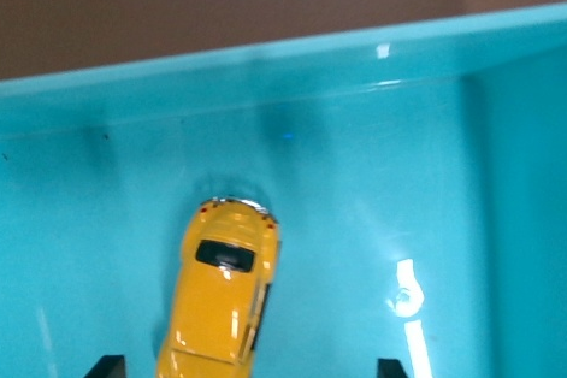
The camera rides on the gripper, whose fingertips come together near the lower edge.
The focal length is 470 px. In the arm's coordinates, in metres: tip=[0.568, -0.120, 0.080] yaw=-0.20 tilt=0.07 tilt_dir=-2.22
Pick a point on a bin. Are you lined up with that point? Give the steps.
Bin: at (524, 70)
Going straight down, the gripper lands at: (263, 317)
Offset right in the picture: about 0.105 m
Offset up in the picture: about 0.106 m
Picture right, in the arm's axes = (cos(yaw), sin(yaw)) = (cos(-0.20), sin(-0.20)) = (0.980, -0.199)
Picture up, in the arm's axes = (-sin(yaw), cos(yaw)) = (0.199, 0.980)
Move = offset right * picture right + offset up * picture up = 0.105 * (0.980, -0.199) + 0.106 * (0.199, 0.980) = (0.124, 0.083) m
New position = tip + move = (0.568, -0.120) + (0.124, 0.083) = (0.692, -0.037) m
Distance to move = sqrt(0.124^2 + 0.083^2) = 0.149 m
Lined up (within 0.02 m)? 0.149 >= 0.02, so no
